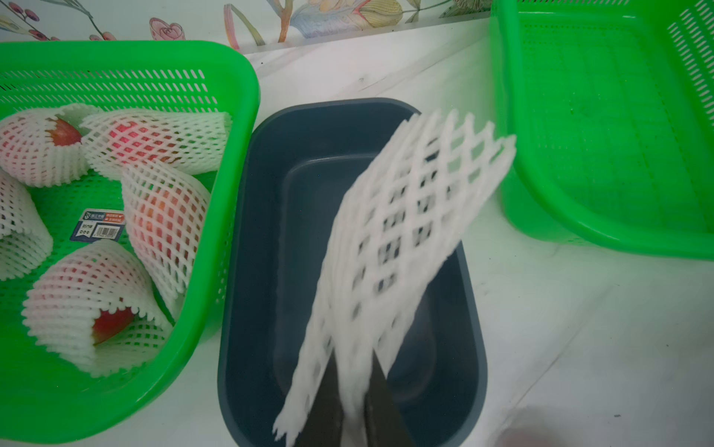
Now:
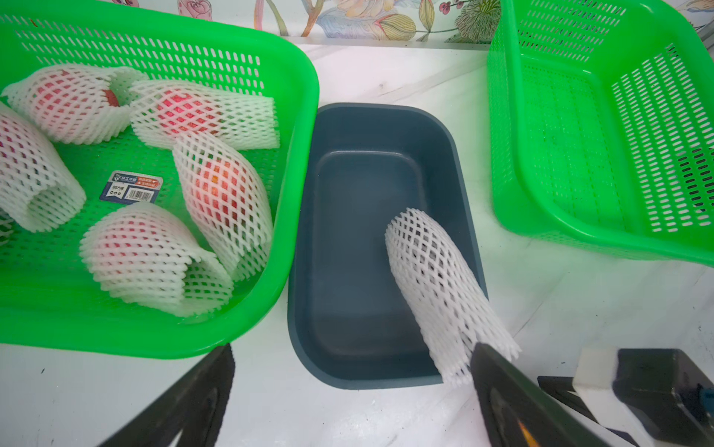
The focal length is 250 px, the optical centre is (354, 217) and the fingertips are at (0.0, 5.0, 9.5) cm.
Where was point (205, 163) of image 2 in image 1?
[144, 195]
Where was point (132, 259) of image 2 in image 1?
[51, 313]
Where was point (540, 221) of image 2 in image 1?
[557, 222]
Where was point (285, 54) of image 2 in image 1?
[225, 62]
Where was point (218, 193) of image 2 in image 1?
[155, 227]
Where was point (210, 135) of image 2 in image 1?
[159, 163]
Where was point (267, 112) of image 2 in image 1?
[218, 129]
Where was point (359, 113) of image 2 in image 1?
[320, 114]
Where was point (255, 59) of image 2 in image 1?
[199, 73]
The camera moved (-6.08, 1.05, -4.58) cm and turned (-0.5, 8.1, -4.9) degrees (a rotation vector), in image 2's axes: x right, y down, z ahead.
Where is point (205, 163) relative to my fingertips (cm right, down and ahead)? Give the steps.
Match in image 1: (144, 195)
Lens distortion: small
With the camera's turn undone = (144, 195) rotated by (0.5, -8.1, 4.9) degrees = (78, 167)
Shift in x = 78 - 205 = -127 px
Pixels from centre = 78 - 354 = -276 px
Depth = (focal length * move right - pixels from centre * move ahead) / shift = (250 * (-6.08) - (-276) * (-4.58)) / (-127) = (-1520 - 1264.08) / (-127) = -2784.08 / (-127) = 21.9 cm
Right of the camera ~ -13.0 cm
Down from the camera ~ -4.4 cm
Offset = (right, down, depth) - fingertips = (-13.0, -4.4, 21.9) - (0.0, 5.0, 9.5) = (-13.0, -9.4, 12.4) cm
Is that point where the fingertips would close? no
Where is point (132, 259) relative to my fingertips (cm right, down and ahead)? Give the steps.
Match in image 1: (51, 313)
Lens distortion: small
With the camera's turn undone = (51, 313) rotated by (0.5, -8.1, 4.9) degrees = (-63, 298)
Shift in x = -63 - 132 = -195 px
Pixels from centre = -63 - 354 = -417 px
Depth = (focal length * move right - pixels from centre * move ahead) / shift = (250 * (-6.08) - (-417) * (-4.58)) / (-195) = (-1520 - 1909.86) / (-195) = -3429.86 / (-195) = 17.6 cm
Right of the camera ~ -15.6 cm
Down from the camera ~ 2.8 cm
Offset = (right, down, depth) - fingertips = (-15.6, 2.8, 17.6) - (0.0, 5.0, 9.5) = (-15.6, -2.2, 8.1) cm
Is that point where the fingertips would close? no
